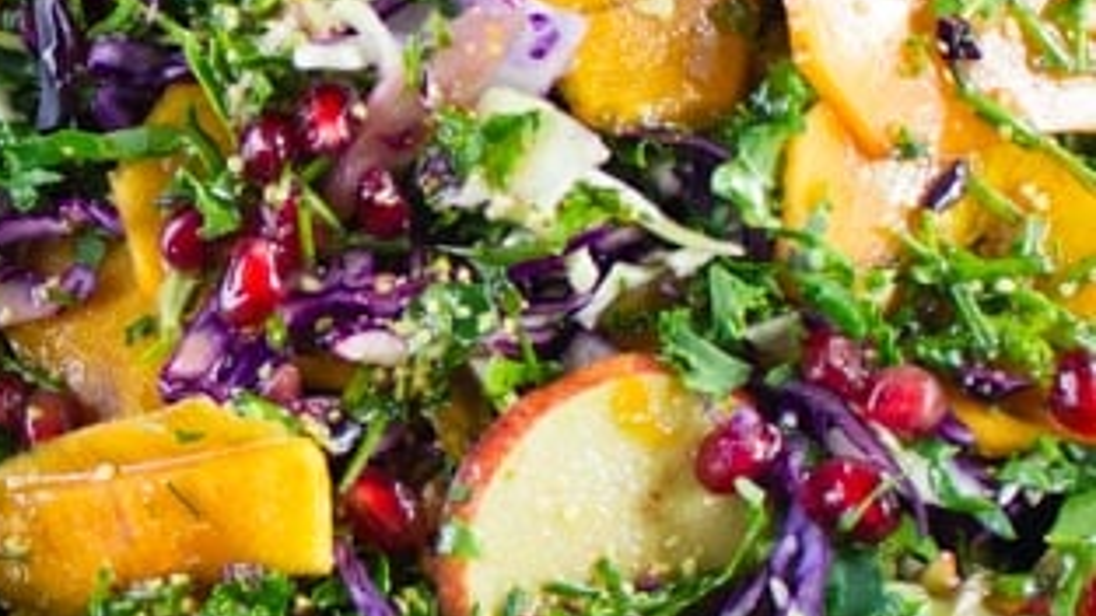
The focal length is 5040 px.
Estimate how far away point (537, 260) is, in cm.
63.9
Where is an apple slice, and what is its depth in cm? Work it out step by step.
Location: (586, 491)
Endpoints: (435, 568), (719, 414)
Size in pixels = √((719 - 435)² + (568 - 414)²) = 323 px
Actual size ≈ 4.1 cm
Depth = focal length × actual size / size in pixels = 5040 × 4.1 / 323 = 64.0 cm
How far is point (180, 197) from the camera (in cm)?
64.7
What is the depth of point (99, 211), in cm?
65.2
